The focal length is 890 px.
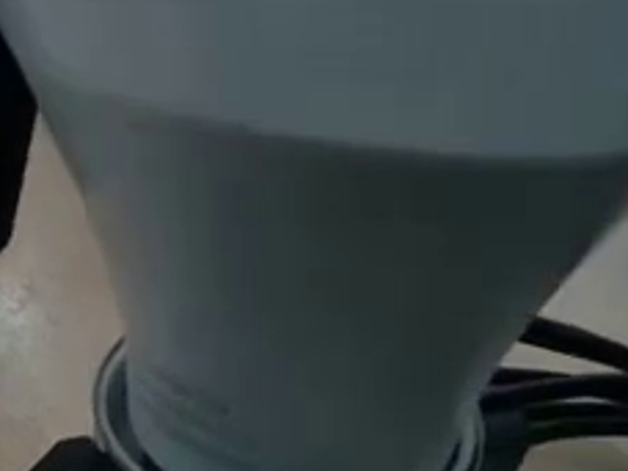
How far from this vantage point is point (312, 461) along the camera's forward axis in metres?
0.076

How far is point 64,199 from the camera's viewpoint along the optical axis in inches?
13.14

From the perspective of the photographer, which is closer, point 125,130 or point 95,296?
point 125,130

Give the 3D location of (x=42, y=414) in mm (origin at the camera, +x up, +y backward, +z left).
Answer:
(-45, -214, 68)

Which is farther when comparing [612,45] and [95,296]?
[95,296]

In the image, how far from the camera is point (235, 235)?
0.061m

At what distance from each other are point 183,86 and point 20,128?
0.031 metres

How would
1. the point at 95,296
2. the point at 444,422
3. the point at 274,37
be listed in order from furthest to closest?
the point at 95,296
the point at 444,422
the point at 274,37

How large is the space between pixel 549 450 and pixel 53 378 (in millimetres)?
130

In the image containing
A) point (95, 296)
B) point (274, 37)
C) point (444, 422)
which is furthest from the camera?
point (95, 296)

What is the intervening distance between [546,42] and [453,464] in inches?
1.82

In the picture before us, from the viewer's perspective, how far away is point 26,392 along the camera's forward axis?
0.727 feet

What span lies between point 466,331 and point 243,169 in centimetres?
2.3

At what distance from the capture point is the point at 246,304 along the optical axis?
65 mm

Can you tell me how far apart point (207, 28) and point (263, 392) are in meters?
0.030

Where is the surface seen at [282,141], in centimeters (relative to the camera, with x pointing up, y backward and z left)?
(0.6, -5.6, 0.2)

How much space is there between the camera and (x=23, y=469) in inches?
7.71

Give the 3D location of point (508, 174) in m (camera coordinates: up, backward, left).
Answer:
(0.004, -0.058, -0.012)

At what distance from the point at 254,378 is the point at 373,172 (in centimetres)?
2.2

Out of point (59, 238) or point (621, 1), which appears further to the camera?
point (59, 238)

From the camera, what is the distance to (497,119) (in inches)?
2.21

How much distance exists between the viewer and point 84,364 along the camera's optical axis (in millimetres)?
238

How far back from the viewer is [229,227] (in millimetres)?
61
